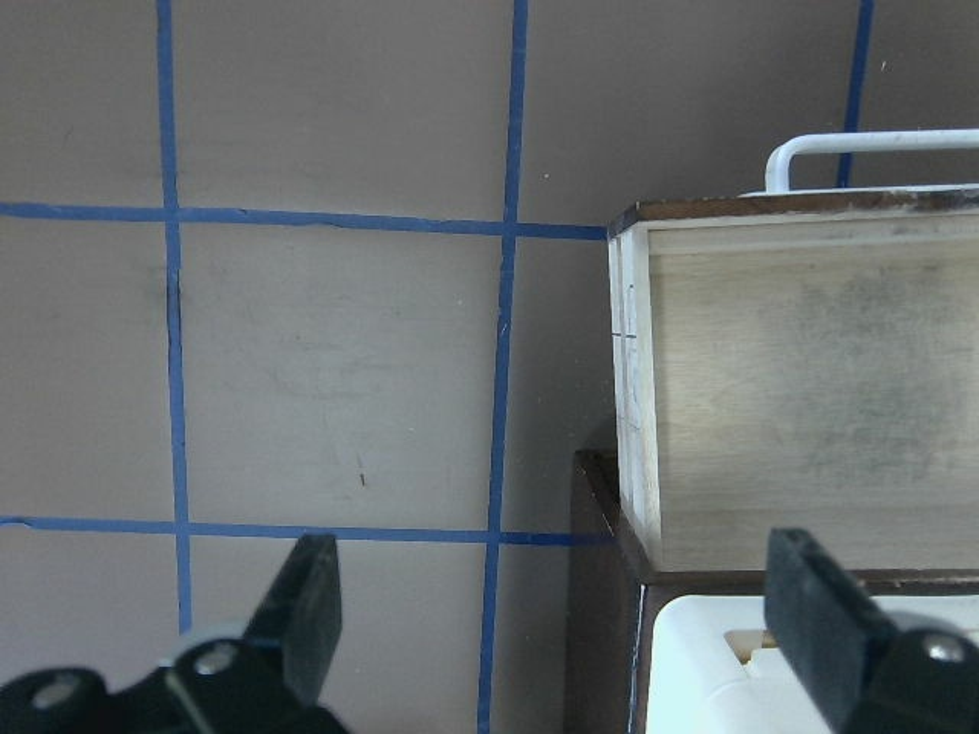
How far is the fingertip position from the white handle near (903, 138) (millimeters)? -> 333
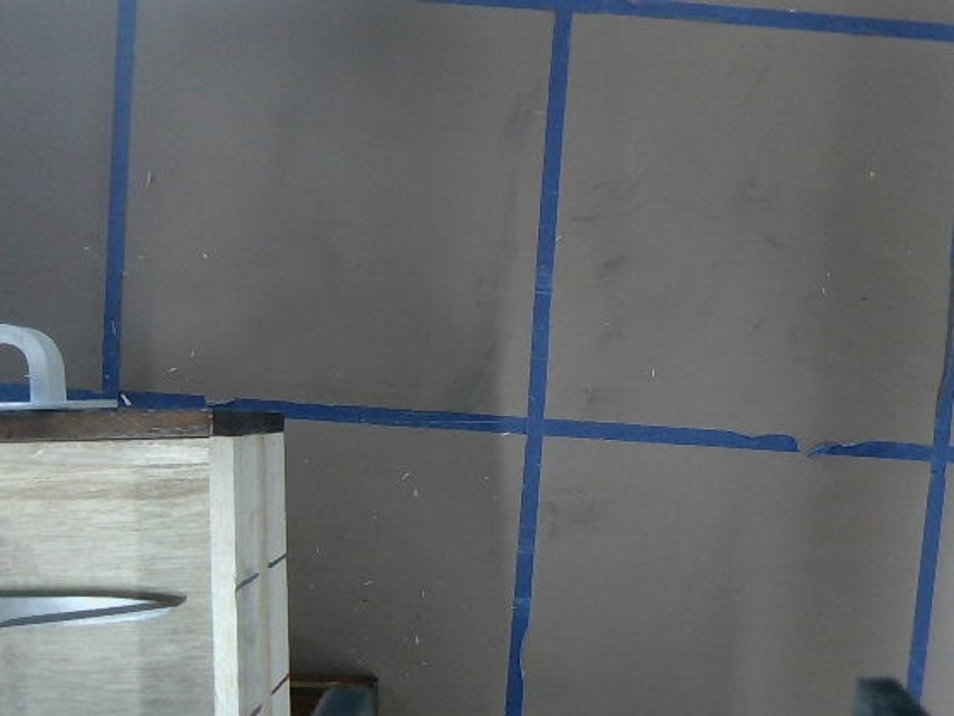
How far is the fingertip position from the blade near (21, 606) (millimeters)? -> 302
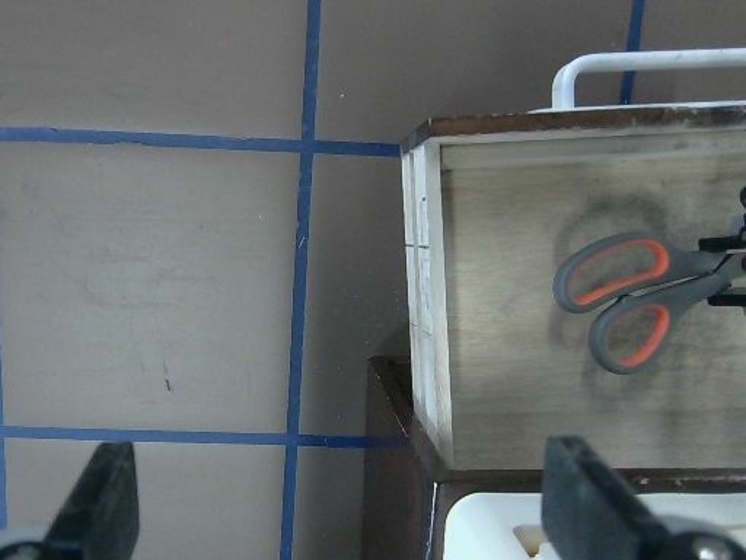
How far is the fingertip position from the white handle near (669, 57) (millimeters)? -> 332
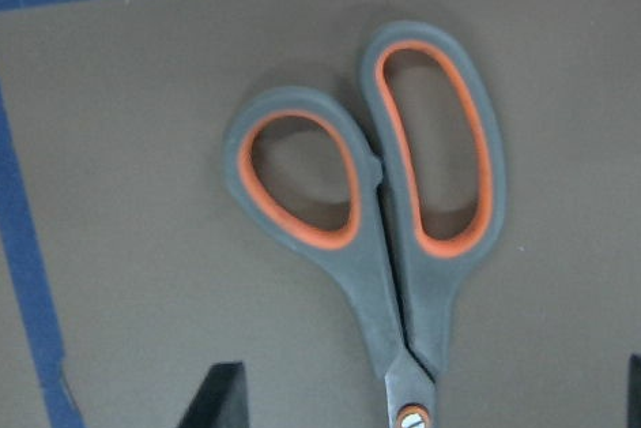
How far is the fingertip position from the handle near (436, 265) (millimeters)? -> 35
